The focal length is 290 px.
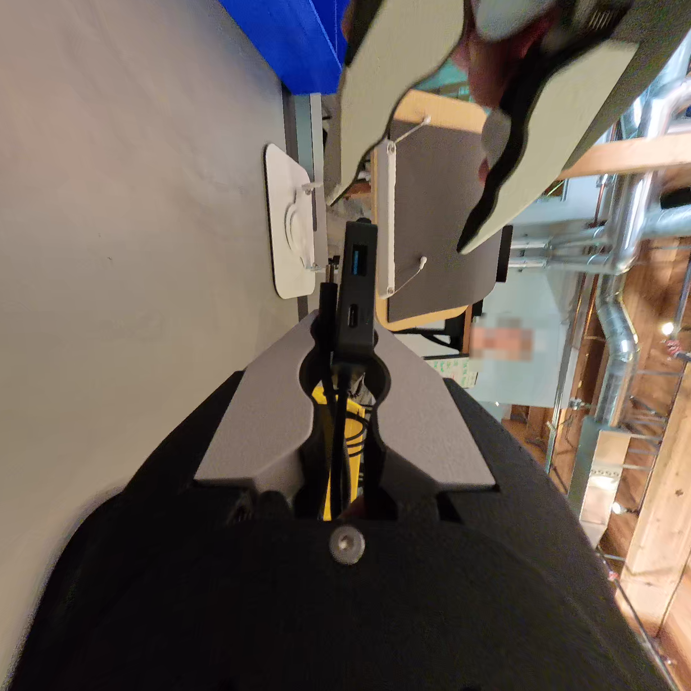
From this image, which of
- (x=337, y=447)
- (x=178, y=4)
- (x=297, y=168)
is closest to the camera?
(x=337, y=447)

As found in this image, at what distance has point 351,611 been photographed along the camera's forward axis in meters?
0.042

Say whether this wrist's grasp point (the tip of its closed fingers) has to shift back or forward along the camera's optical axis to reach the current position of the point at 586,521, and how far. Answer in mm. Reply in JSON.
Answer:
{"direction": "forward", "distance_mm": 3018}

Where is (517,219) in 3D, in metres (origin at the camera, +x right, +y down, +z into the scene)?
(2.060, -1.512, 3.476)

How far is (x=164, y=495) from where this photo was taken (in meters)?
0.060

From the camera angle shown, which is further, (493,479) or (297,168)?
(297,168)

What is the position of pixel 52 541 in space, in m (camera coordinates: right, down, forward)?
(-0.198, 0.132, 0.195)

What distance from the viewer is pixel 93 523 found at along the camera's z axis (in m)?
0.213

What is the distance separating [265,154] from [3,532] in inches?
18.19

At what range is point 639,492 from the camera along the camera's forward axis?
3.401 m

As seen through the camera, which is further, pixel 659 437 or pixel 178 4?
pixel 659 437

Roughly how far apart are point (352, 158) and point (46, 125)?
207 mm

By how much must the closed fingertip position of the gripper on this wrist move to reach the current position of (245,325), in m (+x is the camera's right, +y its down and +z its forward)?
(-0.135, -0.012, 0.240)

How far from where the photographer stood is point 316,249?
61.8 cm

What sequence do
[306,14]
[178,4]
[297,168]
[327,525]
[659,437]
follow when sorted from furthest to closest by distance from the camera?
[659,437] > [297,168] > [306,14] > [178,4] > [327,525]

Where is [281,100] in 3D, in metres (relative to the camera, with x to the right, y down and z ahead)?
(-0.100, -0.383, 0.454)

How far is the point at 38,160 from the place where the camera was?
18.0 centimetres

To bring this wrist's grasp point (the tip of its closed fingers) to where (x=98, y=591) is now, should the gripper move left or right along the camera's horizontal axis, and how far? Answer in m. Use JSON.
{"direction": "left", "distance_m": 0.040}

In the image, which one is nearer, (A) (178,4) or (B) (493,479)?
(B) (493,479)

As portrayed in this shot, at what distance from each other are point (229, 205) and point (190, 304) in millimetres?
136

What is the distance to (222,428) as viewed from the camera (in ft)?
0.246

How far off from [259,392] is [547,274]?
501.5 centimetres

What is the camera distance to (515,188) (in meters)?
0.135

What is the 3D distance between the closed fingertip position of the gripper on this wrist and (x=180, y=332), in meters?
0.214

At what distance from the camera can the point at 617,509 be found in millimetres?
3453

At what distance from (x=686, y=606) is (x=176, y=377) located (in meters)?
4.903

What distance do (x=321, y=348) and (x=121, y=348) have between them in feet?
0.672
